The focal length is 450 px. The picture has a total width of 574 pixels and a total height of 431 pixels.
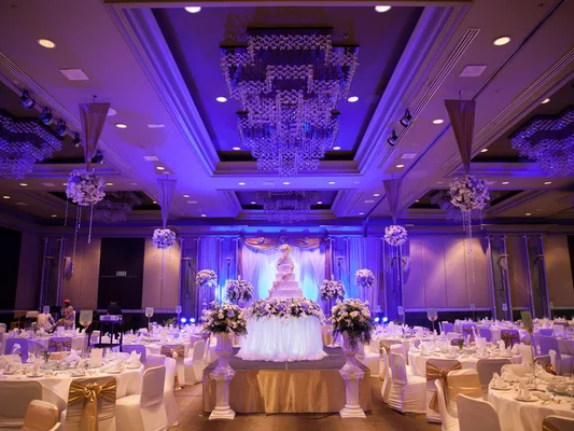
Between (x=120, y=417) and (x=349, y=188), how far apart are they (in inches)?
336

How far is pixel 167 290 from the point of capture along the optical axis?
1663 centimetres

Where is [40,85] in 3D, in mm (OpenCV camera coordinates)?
(-3453, -1818, 6295)

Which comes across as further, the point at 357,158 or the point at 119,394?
the point at 357,158

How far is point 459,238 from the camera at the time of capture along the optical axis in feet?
54.7

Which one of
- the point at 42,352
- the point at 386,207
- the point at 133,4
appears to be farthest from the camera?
the point at 386,207

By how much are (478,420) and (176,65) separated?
5703 mm

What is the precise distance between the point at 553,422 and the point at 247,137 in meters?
6.66

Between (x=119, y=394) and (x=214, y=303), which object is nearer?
(x=119, y=394)

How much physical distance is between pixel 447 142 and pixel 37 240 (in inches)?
589

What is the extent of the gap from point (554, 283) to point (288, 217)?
10564 mm

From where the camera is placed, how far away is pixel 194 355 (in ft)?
29.1

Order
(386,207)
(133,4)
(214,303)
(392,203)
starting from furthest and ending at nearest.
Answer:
(386,207) > (392,203) > (214,303) > (133,4)

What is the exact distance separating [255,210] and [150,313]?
6.83 meters

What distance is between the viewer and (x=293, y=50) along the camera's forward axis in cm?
605

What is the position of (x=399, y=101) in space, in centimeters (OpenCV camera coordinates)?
(180, -183, 719)

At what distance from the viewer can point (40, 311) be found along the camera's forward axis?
15535mm

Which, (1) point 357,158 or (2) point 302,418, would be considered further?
(1) point 357,158

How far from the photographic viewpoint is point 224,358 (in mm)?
6301

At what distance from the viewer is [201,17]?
5.48 m

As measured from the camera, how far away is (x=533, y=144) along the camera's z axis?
27.9 feet

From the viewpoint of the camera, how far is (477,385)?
4.55 metres

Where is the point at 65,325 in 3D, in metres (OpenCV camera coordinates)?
(-5.29, 2.63, 10.72)
